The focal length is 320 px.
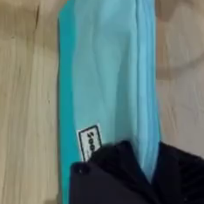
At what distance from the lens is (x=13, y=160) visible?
0.828ft

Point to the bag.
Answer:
[106,62]

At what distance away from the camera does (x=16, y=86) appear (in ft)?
0.940

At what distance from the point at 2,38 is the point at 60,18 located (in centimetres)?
6.2

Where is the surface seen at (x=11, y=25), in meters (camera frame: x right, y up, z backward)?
(-0.091, 0.077, -0.319)

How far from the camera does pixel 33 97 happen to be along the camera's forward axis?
0.284 m

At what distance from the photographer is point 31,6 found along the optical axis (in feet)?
1.105

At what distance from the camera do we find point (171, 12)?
1.216 ft

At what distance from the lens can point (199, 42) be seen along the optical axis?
0.357 meters

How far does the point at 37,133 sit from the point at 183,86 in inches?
5.97

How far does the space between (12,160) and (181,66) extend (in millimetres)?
193

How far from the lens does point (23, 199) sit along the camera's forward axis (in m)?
0.239

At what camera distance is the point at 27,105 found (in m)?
0.279

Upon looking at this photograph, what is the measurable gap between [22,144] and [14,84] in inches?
2.32

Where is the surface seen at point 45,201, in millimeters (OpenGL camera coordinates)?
(-44, -79, -242)
